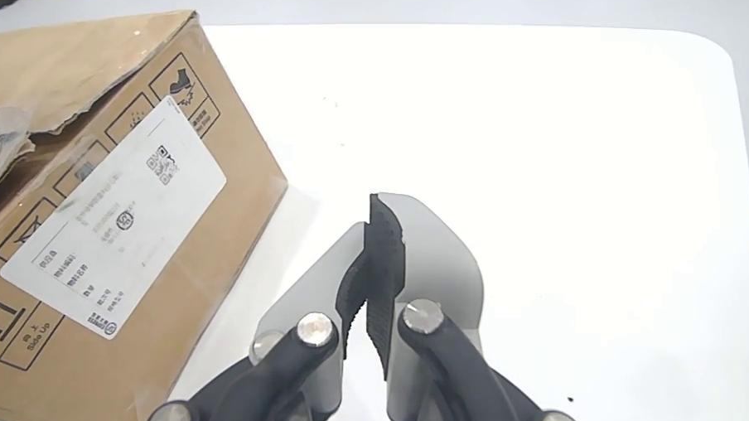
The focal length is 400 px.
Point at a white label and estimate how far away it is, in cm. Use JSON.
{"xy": [112, 234], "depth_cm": 21.8}
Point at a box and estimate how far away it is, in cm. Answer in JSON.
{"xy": [89, 149], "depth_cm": 20.0}
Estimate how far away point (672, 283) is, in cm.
24.1
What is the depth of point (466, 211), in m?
0.309
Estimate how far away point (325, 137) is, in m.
0.399
